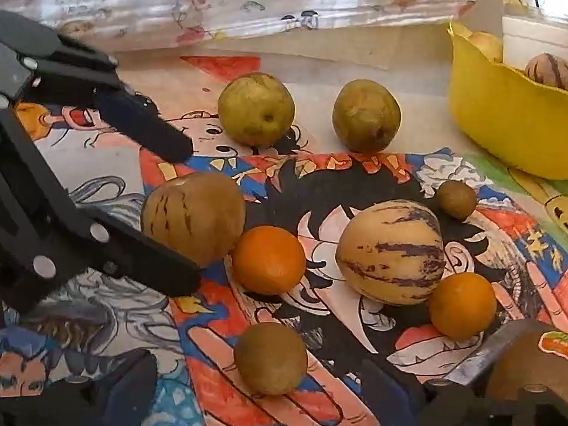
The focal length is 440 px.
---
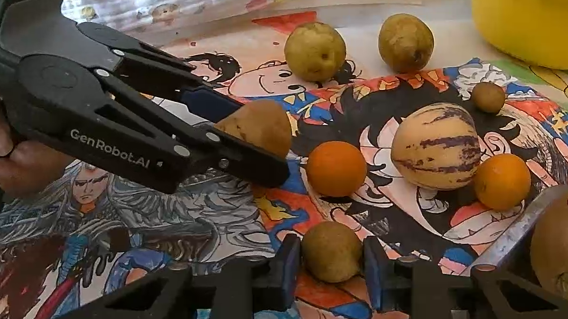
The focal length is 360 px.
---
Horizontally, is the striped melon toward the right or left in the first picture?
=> Right
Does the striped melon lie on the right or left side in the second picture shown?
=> Right
